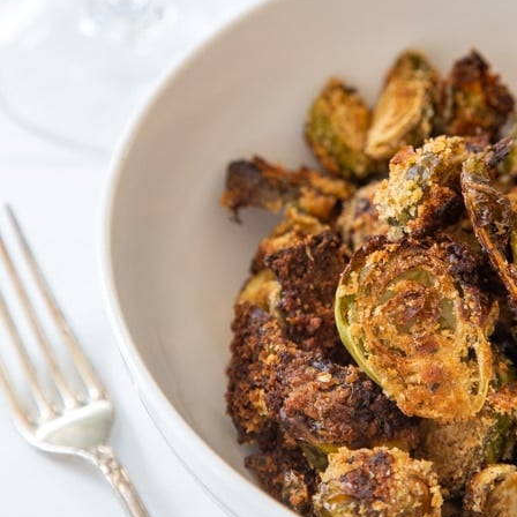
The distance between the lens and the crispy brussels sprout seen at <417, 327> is 387 mm.
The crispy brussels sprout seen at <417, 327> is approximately 29 mm in width.
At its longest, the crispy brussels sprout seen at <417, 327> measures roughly 42 mm.
